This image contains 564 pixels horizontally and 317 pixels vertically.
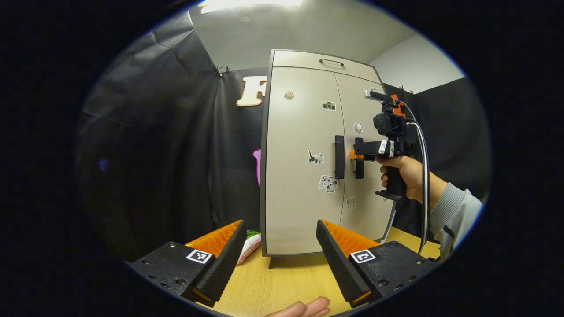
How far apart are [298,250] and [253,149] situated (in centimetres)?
64.7

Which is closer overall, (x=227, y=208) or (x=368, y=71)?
(x=368, y=71)

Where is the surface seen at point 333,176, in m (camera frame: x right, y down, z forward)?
(0.164, 0.058, 0.424)

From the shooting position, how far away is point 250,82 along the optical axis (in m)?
0.817

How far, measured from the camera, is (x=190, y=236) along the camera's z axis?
1.779 feet

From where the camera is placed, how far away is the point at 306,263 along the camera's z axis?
1.547ft

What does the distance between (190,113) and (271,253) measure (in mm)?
823

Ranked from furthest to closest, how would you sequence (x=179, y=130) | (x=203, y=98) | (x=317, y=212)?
(x=203, y=98)
(x=179, y=130)
(x=317, y=212)

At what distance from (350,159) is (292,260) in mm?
554

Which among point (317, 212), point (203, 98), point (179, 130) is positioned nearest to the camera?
point (317, 212)

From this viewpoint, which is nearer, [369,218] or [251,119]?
[369,218]

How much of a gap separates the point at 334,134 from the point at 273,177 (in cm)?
25.1

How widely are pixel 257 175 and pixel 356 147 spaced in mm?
601

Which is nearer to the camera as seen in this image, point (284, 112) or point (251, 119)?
point (284, 112)

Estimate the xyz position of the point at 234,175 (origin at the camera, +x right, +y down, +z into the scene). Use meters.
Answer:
(-0.288, 0.101, 0.816)

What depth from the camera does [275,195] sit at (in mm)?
417

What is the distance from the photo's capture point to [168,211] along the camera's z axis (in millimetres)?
431

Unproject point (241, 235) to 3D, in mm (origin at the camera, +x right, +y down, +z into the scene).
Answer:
(-41, 85, 119)

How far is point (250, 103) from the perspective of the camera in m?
0.810

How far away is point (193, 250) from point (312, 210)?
40.5 centimetres

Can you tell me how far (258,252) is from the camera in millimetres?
542

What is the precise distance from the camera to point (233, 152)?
81.6 centimetres

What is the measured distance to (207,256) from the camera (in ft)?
0.201
